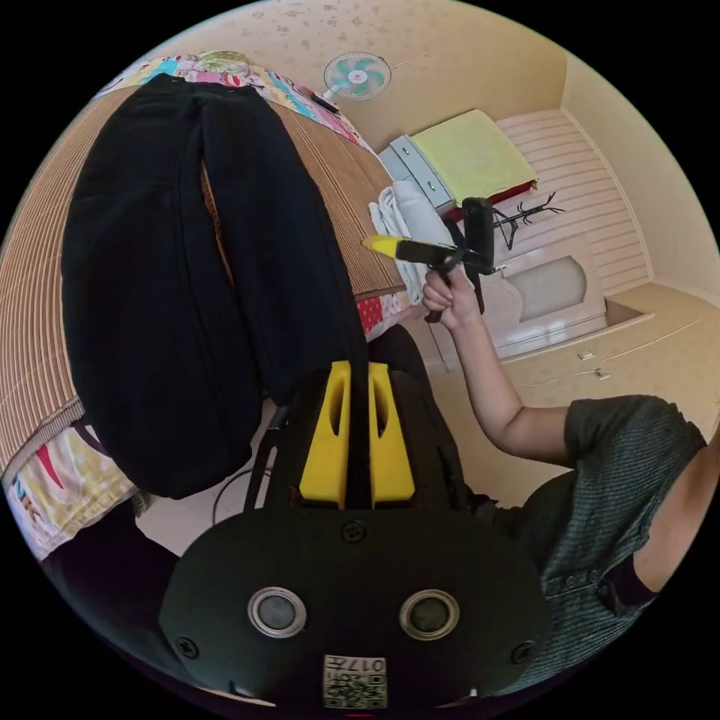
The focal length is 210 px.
Operator: Which of the surface at (433, 184) and the surface at (520, 272) is the camera farther from?
Options: the surface at (433, 184) | the surface at (520, 272)
Robot: the surface at (520, 272)
Operator: Which of the surface at (530, 248) and the surface at (533, 310) is the camera farther from?
Options: the surface at (530, 248) | the surface at (533, 310)
Robot: the surface at (533, 310)
Operator: Report the depth value at the surface at (526, 274).
Options: 0.5 meters | 0.9 meters | 0.3 meters | 1.6 meters
Robot: 1.6 meters
